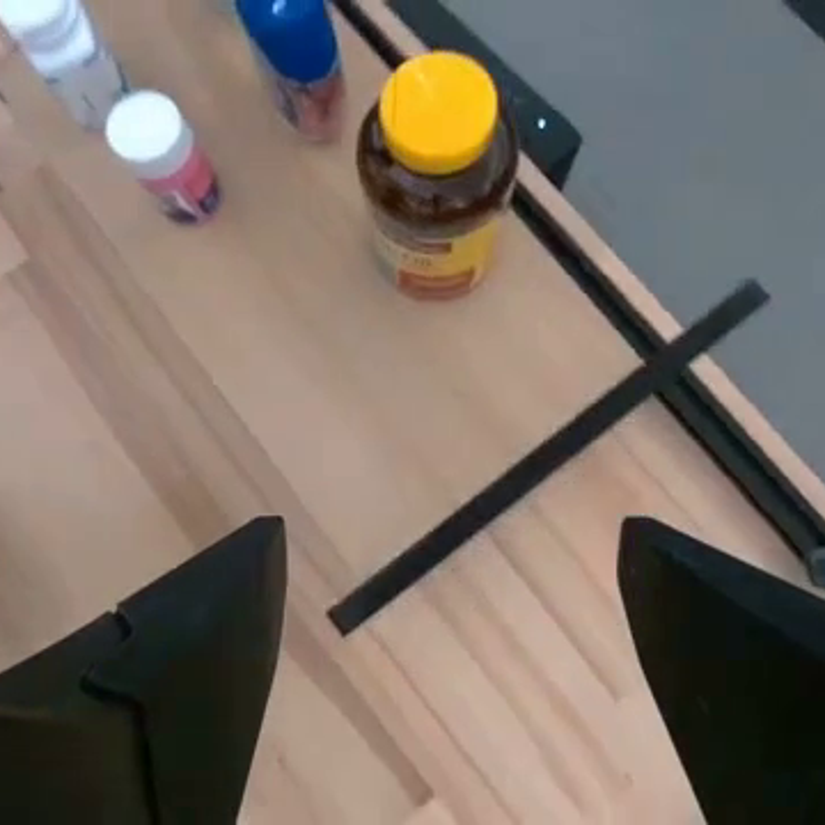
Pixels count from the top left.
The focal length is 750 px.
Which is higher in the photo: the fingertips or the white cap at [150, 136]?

The white cap at [150, 136].

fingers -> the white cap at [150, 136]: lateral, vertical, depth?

Left by 0.13 meters, up by 0.06 meters, forward by 0.29 meters.

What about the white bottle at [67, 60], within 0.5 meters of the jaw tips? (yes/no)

Yes.

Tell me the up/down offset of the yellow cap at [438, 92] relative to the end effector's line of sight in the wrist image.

Up by 0.07 meters.

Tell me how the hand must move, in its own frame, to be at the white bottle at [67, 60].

Left by 0.18 meters, up by 0.09 meters, forward by 0.34 meters.

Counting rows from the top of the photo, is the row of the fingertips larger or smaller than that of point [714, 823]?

Smaller.

